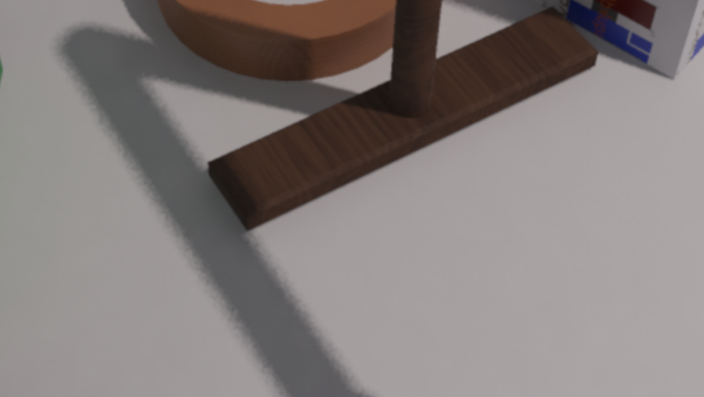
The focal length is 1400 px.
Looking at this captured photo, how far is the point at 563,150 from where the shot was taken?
53.9 cm

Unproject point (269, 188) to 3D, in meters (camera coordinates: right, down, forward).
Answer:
(-0.030, -0.004, 0.510)

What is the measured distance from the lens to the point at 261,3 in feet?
1.801

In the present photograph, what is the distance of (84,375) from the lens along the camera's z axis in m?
0.475

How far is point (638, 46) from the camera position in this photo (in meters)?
0.563

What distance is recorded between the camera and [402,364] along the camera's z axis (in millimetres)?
481

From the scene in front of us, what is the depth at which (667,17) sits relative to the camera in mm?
542

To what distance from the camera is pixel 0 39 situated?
567 mm

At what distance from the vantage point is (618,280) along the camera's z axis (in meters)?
0.504

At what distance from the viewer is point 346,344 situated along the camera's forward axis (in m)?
0.486
